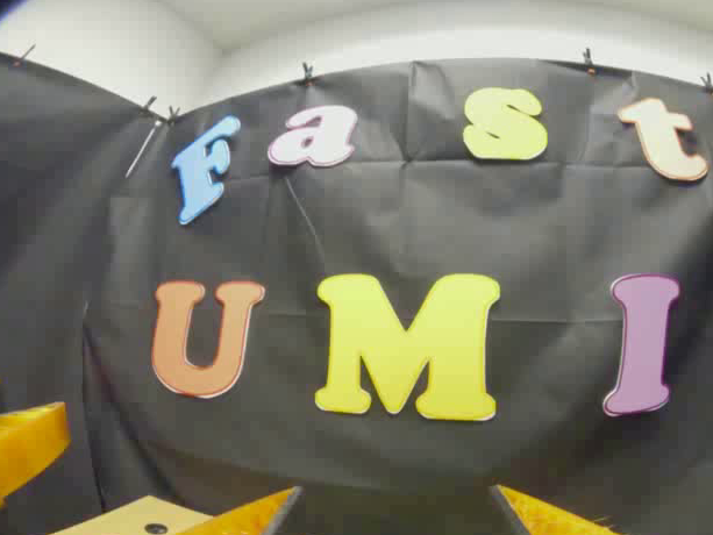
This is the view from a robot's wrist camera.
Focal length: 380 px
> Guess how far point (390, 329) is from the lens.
about 70.0 centimeters
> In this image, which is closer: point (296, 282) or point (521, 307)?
point (521, 307)
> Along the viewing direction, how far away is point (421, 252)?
about 75.3 centimeters
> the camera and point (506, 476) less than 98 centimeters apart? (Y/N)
Y
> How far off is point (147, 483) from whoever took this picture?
about 71.0 centimeters
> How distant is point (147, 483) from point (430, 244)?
about 98.6 centimeters
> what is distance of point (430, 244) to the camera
about 75.7 centimeters
